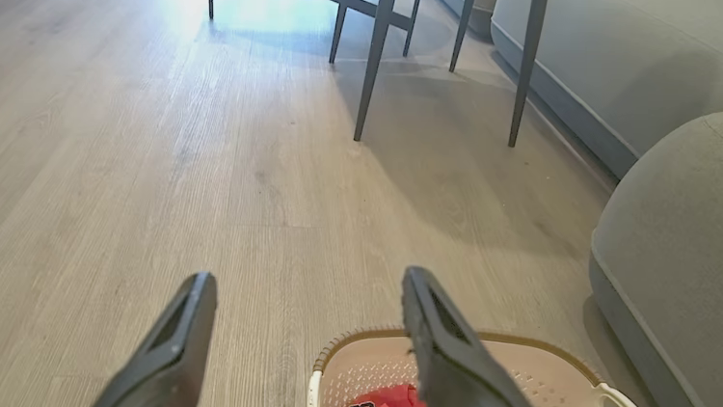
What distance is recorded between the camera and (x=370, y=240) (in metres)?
0.835

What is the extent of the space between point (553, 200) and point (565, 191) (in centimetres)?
5.6

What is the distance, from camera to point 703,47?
0.887 meters

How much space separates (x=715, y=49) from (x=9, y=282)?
4.022 feet

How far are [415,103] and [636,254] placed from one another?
78.8 cm

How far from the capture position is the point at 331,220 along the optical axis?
0.865m

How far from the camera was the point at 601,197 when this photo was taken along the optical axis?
1.044 m

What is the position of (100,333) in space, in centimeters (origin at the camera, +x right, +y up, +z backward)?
(-35.5, -17.7, -60.5)

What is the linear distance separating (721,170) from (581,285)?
31.3 centimetres

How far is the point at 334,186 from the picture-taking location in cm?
95.1

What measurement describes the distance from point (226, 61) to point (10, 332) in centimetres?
98.0

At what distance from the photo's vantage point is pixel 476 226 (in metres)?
0.907

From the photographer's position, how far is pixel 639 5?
3.457 ft

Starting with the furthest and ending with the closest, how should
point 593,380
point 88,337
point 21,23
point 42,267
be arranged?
point 21,23, point 42,267, point 88,337, point 593,380

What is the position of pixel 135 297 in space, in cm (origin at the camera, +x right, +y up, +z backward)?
(-33.3, -13.8, -66.3)

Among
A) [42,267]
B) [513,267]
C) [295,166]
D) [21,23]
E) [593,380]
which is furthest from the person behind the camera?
[21,23]

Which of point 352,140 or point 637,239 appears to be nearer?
point 637,239

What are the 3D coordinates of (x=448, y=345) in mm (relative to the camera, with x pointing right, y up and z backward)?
(15, -24, -80)

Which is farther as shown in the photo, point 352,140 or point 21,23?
point 21,23

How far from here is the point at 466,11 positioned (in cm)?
144.4

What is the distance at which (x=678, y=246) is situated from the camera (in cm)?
56.5

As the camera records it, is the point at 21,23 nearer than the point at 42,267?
No

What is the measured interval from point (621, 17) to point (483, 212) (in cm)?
54.9
